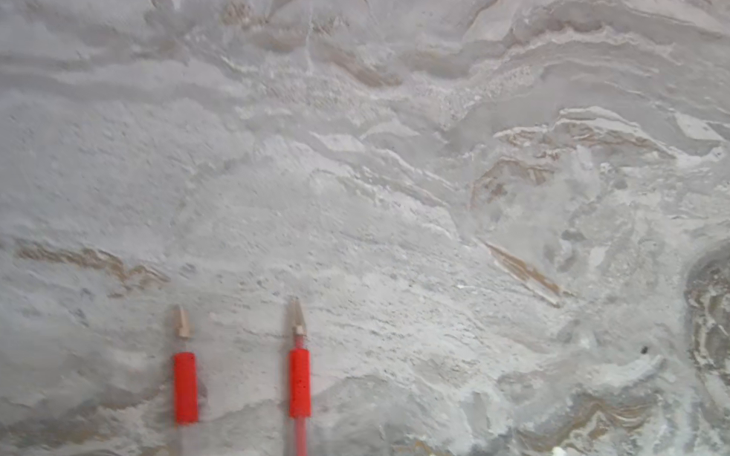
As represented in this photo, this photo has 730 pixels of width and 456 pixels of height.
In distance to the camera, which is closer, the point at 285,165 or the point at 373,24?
the point at 285,165

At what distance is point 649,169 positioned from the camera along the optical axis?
1.086ft

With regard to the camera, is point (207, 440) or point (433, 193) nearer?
point (207, 440)

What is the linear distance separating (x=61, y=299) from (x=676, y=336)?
1.043 feet

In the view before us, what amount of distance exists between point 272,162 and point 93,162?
0.09 metres

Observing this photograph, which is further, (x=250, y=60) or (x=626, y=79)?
(x=626, y=79)

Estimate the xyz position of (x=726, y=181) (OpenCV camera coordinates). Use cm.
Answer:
(23.6, -2.6, 33.8)

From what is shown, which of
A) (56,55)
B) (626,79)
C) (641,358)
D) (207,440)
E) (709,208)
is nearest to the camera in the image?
(207,440)

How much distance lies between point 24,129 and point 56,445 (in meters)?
0.16

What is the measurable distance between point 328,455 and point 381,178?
5.73 inches

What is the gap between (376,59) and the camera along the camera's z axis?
1.096 ft

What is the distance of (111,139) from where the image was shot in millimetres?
273

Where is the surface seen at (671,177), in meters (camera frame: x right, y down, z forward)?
(0.196, -0.028, 0.330)

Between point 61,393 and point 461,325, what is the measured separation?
0.19 metres

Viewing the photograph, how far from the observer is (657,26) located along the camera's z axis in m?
0.40

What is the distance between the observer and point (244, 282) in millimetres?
247

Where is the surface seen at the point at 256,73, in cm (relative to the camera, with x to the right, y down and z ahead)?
(-6.5, -8.5, 31.2)

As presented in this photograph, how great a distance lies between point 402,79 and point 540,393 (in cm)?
19.5

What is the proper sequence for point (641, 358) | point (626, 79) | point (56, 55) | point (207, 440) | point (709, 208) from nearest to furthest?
point (207, 440) → point (641, 358) → point (56, 55) → point (709, 208) → point (626, 79)

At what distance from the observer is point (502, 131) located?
0.32m

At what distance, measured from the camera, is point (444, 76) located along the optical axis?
33.8 cm

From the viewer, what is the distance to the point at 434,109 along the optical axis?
1.059ft

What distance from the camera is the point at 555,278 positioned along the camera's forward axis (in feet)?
0.92
